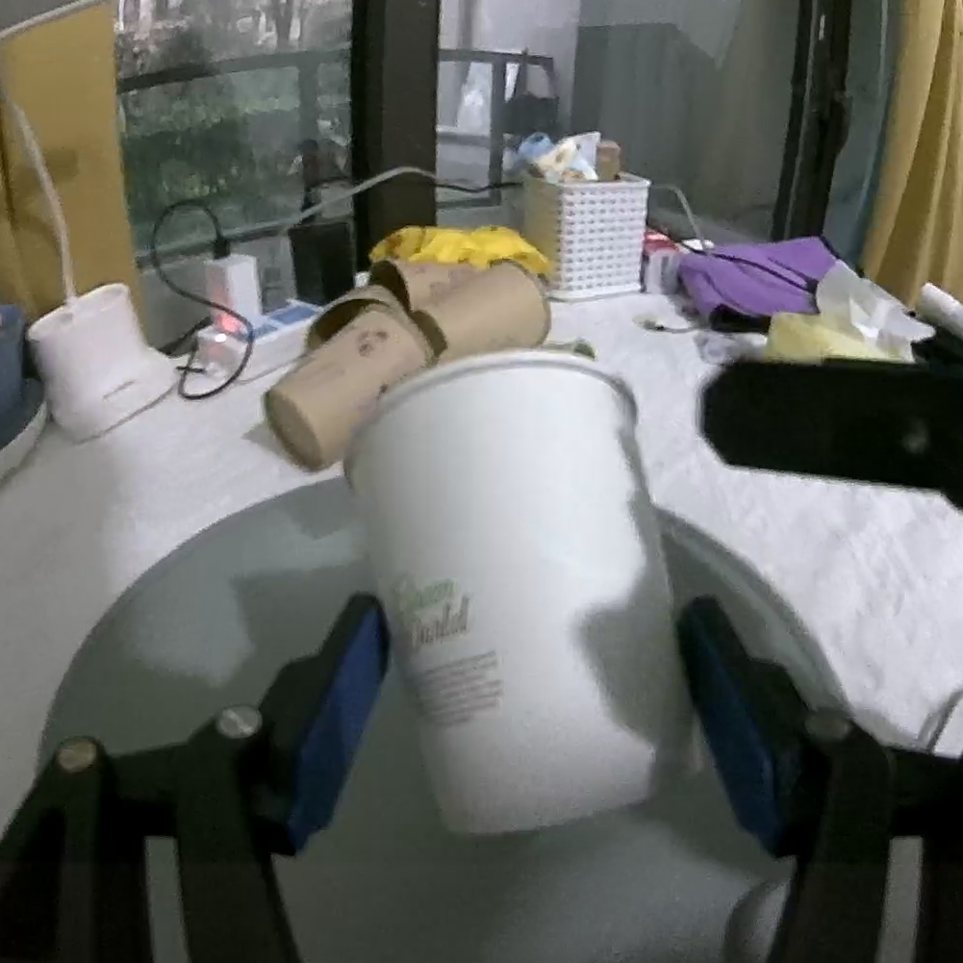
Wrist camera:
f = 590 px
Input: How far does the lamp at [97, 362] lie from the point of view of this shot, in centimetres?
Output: 36.5 cm
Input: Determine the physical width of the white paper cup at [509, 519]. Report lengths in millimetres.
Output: 52 mm
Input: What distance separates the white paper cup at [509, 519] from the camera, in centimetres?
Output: 9.6 cm
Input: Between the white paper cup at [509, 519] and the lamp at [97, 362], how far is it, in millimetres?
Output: 436 mm
